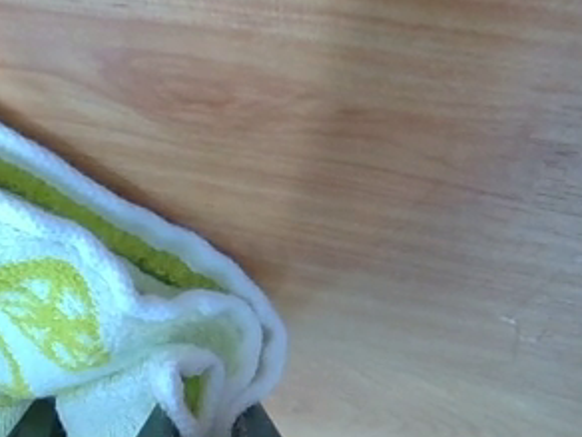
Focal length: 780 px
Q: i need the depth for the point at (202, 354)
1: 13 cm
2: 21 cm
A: 1
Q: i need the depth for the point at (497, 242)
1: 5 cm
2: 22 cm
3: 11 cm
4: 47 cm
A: 3
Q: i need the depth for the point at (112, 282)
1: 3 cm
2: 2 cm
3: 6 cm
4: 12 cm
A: 4
